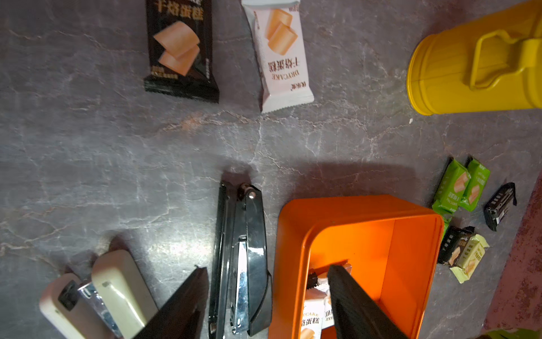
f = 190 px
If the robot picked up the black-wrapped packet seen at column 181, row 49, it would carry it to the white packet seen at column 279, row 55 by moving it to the right in the frame.
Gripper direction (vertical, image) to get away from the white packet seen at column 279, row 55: down.
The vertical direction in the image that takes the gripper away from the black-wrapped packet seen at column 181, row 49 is down.
